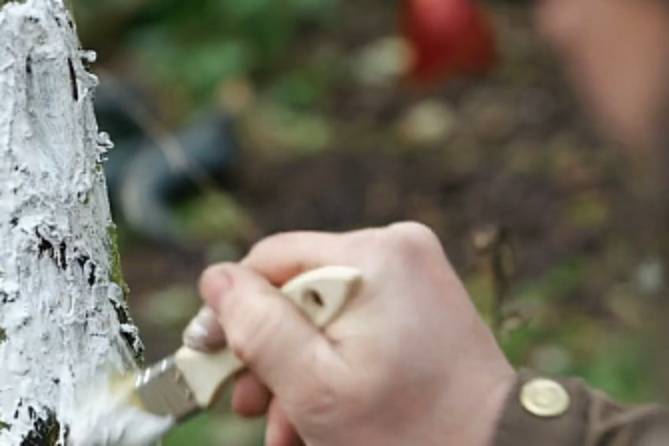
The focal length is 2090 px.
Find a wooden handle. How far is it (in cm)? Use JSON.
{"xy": [310, 303], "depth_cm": 77.4}
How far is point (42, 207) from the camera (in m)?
0.72
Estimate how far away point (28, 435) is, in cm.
72.0
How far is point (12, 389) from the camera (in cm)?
71.8
